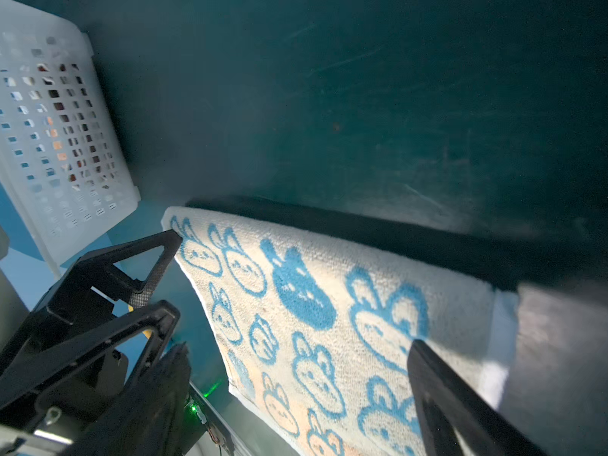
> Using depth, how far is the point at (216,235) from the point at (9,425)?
About 0.13 metres.
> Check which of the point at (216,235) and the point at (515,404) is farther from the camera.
The point at (216,235).
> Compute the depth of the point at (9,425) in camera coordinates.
About 0.11 metres.
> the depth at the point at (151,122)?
About 0.22 metres.
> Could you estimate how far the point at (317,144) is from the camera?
About 0.12 metres.
